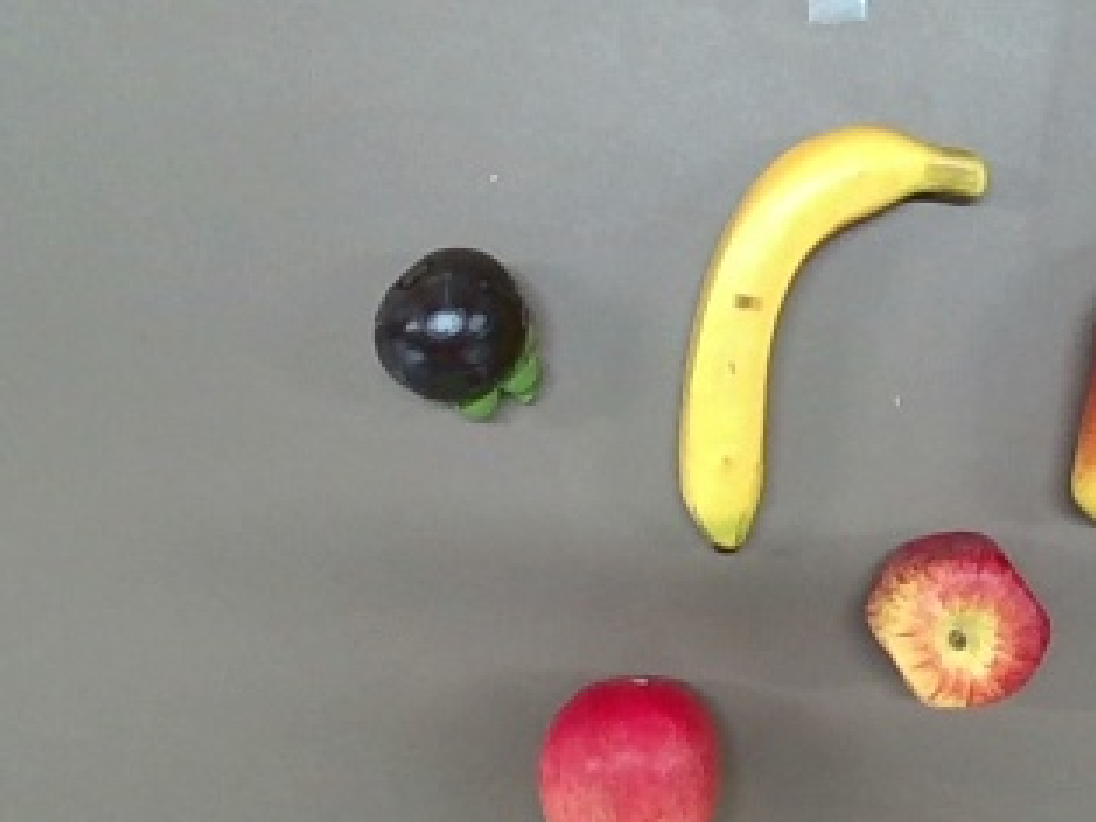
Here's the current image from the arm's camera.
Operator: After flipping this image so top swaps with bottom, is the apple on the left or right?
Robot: right
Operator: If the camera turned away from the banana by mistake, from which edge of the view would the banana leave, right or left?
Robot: right
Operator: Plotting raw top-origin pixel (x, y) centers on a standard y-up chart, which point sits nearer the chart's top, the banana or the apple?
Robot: the apple
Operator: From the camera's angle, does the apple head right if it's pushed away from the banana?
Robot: yes
